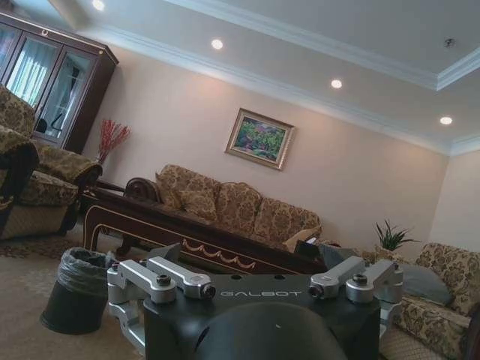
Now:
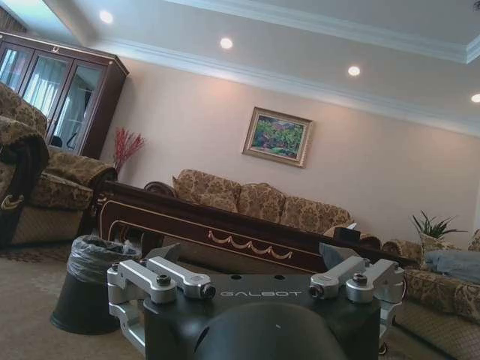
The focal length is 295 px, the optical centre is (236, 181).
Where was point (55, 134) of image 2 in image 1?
[41, 117]
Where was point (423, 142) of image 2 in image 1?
[394, 155]
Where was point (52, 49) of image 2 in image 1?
[41, 32]
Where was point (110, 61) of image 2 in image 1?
[100, 51]
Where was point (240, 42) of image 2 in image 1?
[230, 45]
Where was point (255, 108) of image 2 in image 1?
[240, 109]
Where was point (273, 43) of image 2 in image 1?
[262, 50]
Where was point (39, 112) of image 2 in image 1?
[27, 106]
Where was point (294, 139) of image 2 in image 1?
[275, 142]
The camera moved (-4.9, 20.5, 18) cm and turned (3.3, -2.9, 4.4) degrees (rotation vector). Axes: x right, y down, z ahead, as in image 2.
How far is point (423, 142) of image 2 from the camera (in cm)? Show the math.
Same point in image 1: (394, 155)
Lens distortion: small
Corrected for the turn = (394, 155) rotated by (-3.3, 2.9, -4.4) degrees = (411, 159)
Parallax in y = 159 - 142 = 17 px
Pixels from centre = 159 - 181 = -22 px
Depth = (focal length * move down - pixels from centre * move ahead) / parallax = (295 * 20.5 - (-22) * 18) / 17 = (6047.5 - (-396)) / 17 = 6443.5 / 17 = 379.0 cm
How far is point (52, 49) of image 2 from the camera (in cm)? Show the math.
Same point in image 1: (41, 32)
Lens distortion: small
Corrected for the turn = (41, 32) rotated by (-3.3, 2.9, -4.4) degrees = (57, 71)
Parallax in y = 71 - 49 = 22 px
Pixels from centre = 71 - 181 = -110 px
Depth = (focal length * move down - pixels from centre * move ahead) / parallax = (295 * 20.5 - (-110) * 18) / 22 = (6047.5 - (-1980)) / 22 = 8027.5 / 22 = 364.9 cm
